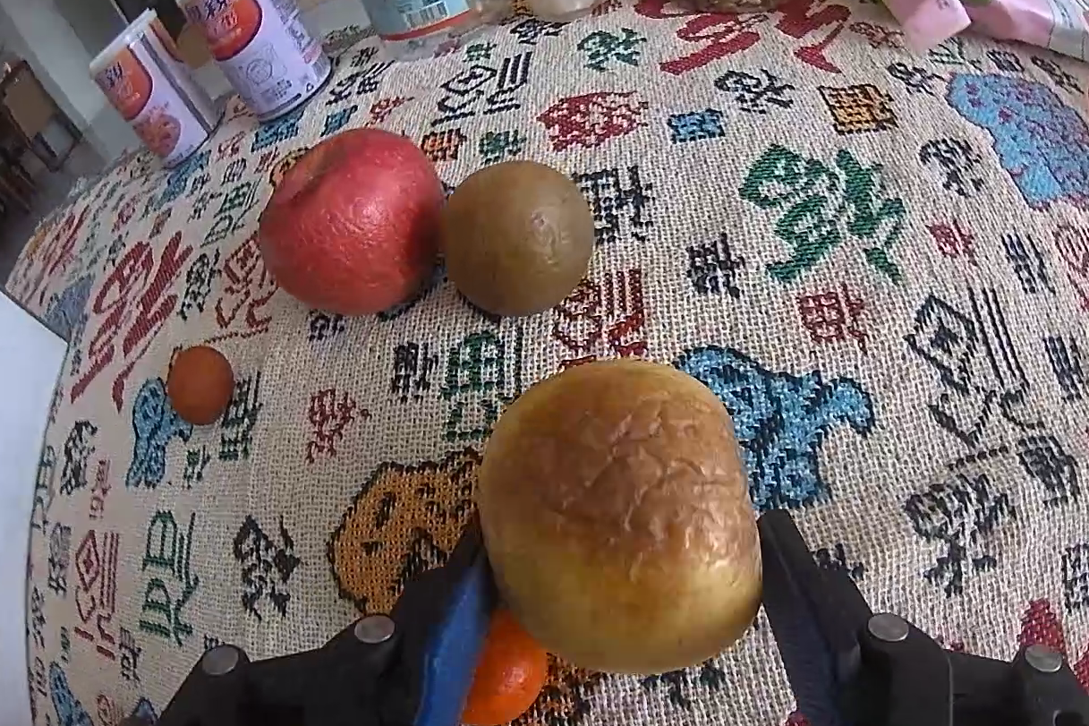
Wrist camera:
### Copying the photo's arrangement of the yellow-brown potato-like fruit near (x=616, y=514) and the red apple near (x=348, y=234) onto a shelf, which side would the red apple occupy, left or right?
Left.

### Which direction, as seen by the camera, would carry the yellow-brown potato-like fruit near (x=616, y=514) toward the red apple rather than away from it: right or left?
Left.

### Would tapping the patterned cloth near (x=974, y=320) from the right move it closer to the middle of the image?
Yes.

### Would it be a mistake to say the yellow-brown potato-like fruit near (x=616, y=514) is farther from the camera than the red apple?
Yes.

